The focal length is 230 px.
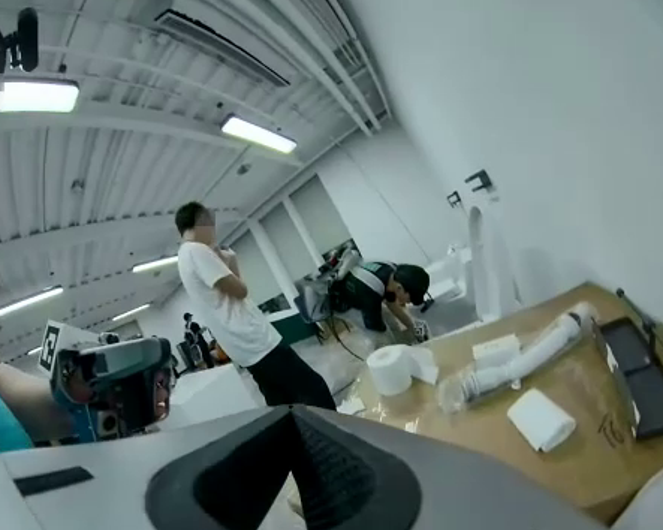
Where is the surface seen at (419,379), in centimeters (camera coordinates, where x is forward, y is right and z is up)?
(58.0, 25.9, -31.4)

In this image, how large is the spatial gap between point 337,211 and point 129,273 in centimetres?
415.4

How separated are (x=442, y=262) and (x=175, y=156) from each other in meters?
3.268

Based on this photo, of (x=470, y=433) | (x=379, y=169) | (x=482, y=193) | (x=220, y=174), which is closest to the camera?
(x=470, y=433)

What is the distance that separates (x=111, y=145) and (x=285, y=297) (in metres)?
3.900

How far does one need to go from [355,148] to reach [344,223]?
125.2cm

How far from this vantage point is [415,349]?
0.591 m

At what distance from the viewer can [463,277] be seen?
1.666m

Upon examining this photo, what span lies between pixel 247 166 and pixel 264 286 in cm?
284.1

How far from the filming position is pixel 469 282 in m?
1.574

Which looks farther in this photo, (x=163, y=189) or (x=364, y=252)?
(x=364, y=252)

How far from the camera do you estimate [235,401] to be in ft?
6.329

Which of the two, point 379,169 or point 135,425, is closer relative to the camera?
point 135,425

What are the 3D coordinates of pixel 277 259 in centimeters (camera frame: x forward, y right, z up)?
(457.5, -110.6, 12.1)

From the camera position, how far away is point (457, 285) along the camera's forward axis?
5.654 feet

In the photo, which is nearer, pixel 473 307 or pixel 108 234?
pixel 473 307

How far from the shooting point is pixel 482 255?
96.5 centimetres

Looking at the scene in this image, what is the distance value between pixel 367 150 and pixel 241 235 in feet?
10.124

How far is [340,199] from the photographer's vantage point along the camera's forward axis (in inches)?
152.34

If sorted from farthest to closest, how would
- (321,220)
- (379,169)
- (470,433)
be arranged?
(321,220), (379,169), (470,433)

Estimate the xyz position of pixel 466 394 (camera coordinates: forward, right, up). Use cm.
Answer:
(41.7, 30.4, -26.8)

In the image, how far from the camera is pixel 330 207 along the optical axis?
4041mm

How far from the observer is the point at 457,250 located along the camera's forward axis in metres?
2.411
